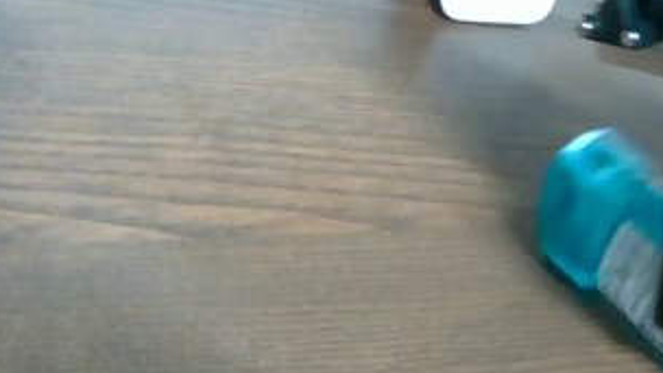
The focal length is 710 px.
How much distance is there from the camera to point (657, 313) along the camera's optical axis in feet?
0.813

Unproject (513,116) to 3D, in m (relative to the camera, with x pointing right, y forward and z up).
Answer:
(0.109, 0.415, 0.041)

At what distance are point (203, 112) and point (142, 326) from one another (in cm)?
13.7

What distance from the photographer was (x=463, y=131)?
0.394 m

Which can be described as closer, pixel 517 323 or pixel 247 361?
pixel 247 361

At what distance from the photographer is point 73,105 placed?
36.3 centimetres

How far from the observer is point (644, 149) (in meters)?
0.409

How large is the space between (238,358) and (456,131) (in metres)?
0.191

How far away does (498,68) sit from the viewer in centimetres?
45.5

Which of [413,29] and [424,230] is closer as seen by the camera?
[424,230]

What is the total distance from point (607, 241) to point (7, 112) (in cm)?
27.9

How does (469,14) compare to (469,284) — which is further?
(469,14)

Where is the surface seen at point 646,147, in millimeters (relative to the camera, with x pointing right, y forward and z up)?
(191, 411, 24)

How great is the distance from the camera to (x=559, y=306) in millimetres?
304

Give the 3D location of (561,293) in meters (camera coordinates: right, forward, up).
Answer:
(0.105, 0.310, -0.048)

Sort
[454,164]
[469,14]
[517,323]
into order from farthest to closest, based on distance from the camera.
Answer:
[469,14] → [454,164] → [517,323]

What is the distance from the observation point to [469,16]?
0.490 meters

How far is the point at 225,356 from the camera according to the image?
26.4cm

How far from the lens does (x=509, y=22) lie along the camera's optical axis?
497 mm

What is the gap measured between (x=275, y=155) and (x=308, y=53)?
10.2cm

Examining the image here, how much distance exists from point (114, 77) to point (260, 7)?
0.120 meters

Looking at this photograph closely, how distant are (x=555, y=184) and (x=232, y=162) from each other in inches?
5.99

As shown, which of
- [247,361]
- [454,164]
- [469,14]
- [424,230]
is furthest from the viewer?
[469,14]
